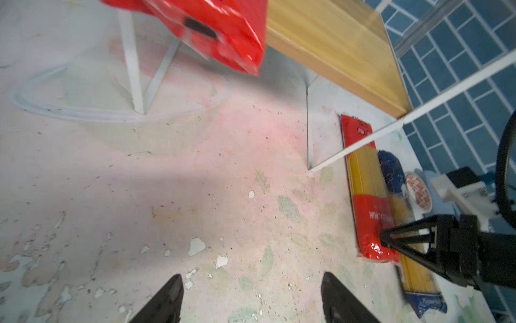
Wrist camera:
The hand-frame displacement from the fingertips to the red-ended pasta bag near (221, 27) is 2 centimeters to the left, 11 centimeters up and 5 centimeters forward.
